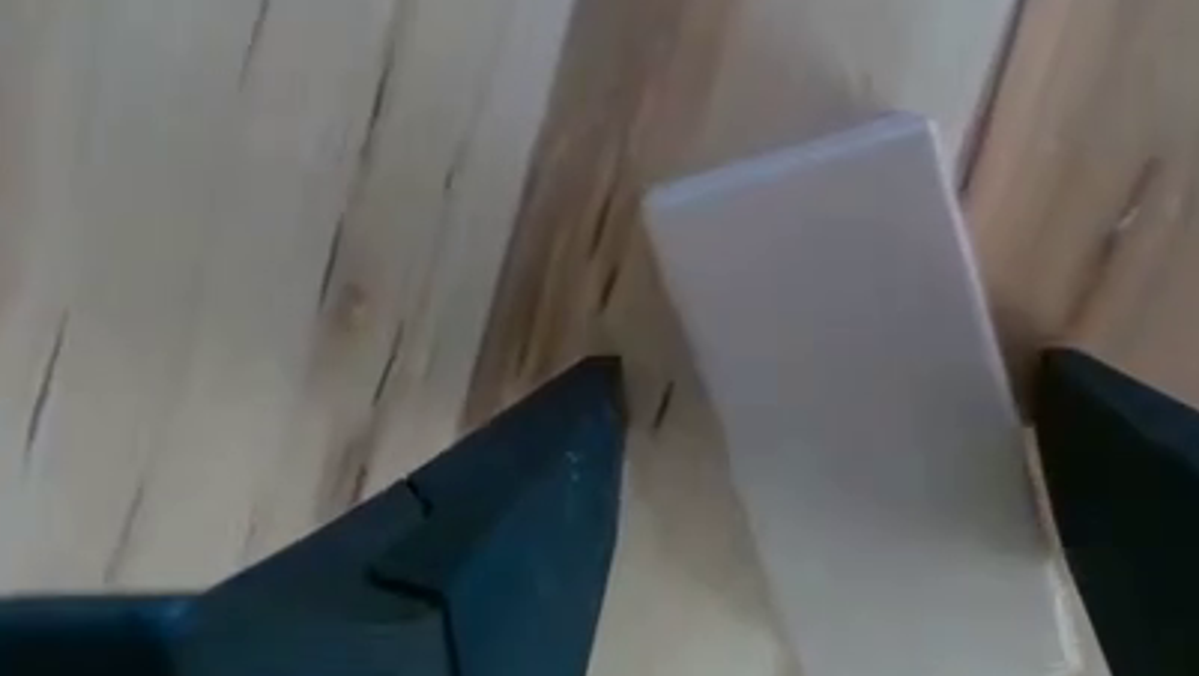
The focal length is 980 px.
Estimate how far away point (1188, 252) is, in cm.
10.9
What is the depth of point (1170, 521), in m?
0.078
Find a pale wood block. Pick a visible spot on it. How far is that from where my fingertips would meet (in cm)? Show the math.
Where the fingertips would meet: at (843, 392), depth ≈ 10.9 cm
Pale wood block: at (865, 435), depth ≈ 10.1 cm
Forward = object depth - fingertip depth = 10.1 - 10.9 = -0.8 cm
Right of the fingertips ≈ 0.2 cm
Down from the fingertips ≈ 0.3 cm
Total distance = √(forward² + right² + down²) = √((-0.8)² + 0.2² + 0.3²) = 0.9 cm
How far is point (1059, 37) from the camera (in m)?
0.104
